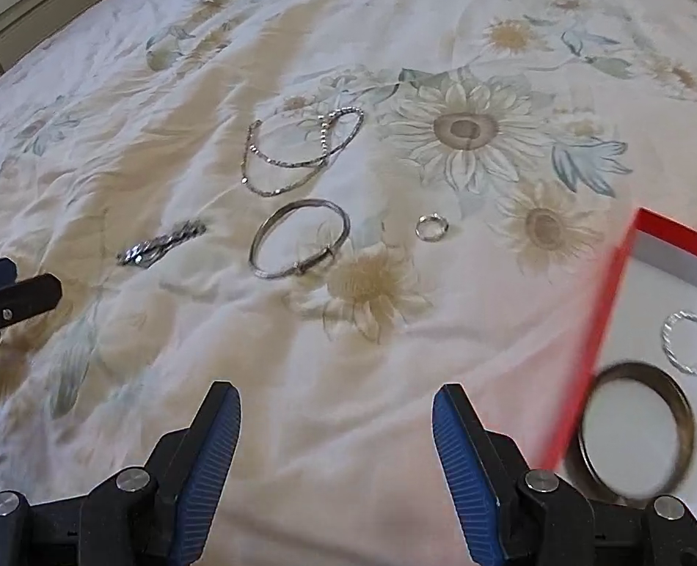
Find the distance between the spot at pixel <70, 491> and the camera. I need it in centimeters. Estimated at 19.8 cm.
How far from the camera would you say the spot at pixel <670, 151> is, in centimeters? I'd say 28.4 cm.
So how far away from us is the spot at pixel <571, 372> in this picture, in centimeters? Close to 20.9 cm.
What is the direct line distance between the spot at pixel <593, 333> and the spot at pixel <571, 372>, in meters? It comes to 0.024 m.
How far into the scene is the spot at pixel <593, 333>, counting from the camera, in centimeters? 19.8 cm, roughly.
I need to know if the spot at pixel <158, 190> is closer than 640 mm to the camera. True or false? True
